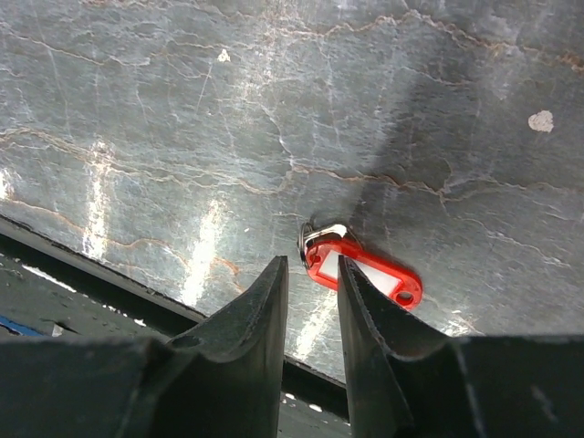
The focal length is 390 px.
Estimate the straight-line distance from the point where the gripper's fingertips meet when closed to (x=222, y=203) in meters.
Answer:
0.044

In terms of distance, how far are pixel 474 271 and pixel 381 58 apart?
8.3 centimetres

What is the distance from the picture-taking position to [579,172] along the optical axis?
4.41 inches

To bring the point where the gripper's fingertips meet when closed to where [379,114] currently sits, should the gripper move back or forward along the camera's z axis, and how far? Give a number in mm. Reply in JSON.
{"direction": "back", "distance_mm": 28}

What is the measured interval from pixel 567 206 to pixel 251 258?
11.8cm

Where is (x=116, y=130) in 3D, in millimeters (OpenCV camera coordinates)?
(-67, -34, 155)

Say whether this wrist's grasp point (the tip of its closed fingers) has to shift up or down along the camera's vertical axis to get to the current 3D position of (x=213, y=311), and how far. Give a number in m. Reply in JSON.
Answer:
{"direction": "down", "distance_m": 0.028}

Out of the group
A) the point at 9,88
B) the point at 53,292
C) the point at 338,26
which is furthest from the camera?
the point at 53,292

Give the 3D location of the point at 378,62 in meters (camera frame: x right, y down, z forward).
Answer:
(0.025, -0.046, 0.114)

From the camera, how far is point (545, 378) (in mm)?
31

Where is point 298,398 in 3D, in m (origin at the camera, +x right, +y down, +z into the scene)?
(0.004, 0.098, 0.215)

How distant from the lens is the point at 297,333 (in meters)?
0.188

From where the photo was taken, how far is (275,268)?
13.5cm

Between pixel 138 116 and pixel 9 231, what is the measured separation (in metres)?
0.118

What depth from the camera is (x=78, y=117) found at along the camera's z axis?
0.515ft

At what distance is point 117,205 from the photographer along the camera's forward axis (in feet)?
0.580

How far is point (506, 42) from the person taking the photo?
10.1 centimetres

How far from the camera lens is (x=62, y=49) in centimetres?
14.3

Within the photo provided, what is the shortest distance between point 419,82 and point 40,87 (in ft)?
0.458

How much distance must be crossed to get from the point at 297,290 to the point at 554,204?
10.3 cm

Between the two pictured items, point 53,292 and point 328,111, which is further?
point 53,292

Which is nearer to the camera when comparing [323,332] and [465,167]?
[465,167]

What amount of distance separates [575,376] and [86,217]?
0.196m

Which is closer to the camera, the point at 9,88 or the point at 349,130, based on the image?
the point at 349,130

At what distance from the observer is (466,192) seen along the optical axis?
0.126 metres

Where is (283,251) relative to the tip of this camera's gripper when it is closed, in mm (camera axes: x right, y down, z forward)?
(-11, -5, 14)

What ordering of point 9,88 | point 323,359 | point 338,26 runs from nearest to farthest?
1. point 338,26
2. point 9,88
3. point 323,359
